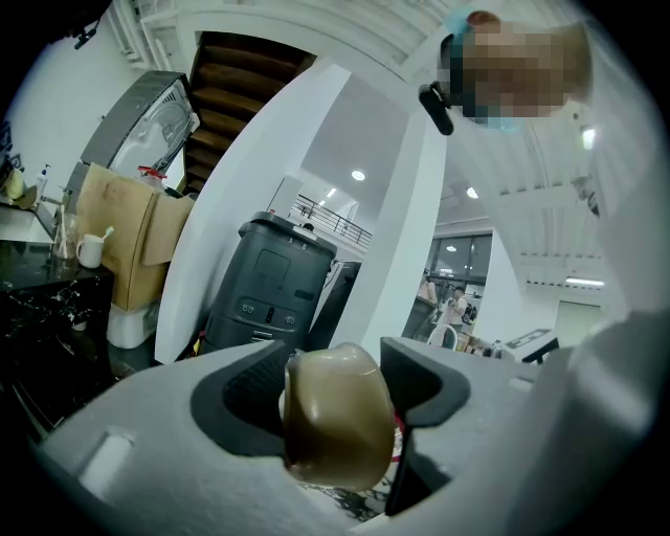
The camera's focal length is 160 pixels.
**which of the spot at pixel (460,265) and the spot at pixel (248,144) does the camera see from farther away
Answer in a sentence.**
Looking at the spot at pixel (460,265) and the spot at pixel (248,144), the one further back is the spot at pixel (460,265).

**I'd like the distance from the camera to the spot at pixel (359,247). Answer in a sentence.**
The estimated depth of the spot at pixel (359,247) from the camera is 603.3 cm.

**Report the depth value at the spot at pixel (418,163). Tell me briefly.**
The spot at pixel (418,163) sits 69.2 cm from the camera.

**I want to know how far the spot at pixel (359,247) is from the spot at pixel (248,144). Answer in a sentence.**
The spot at pixel (359,247) and the spot at pixel (248,144) sit about 562.2 cm from each other.

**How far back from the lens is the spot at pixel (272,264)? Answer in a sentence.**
The estimated depth of the spot at pixel (272,264) from the camera is 75.9 cm.

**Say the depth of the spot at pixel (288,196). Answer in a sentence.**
The spot at pixel (288,196) lies at roughly 191.4 cm from the camera.

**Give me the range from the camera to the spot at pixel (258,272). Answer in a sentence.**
The camera sees the spot at pixel (258,272) at a depth of 73.3 cm.

